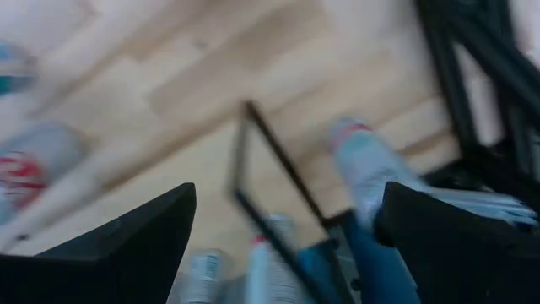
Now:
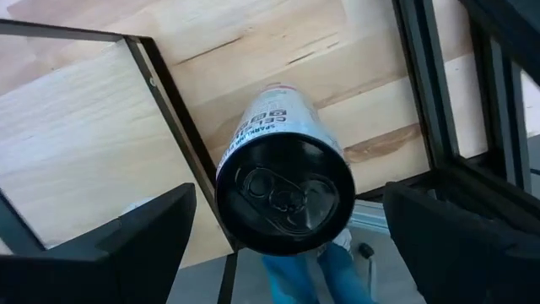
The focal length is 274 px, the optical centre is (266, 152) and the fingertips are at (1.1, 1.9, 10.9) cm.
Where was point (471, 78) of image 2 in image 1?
[488, 88]
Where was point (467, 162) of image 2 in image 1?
[489, 152]
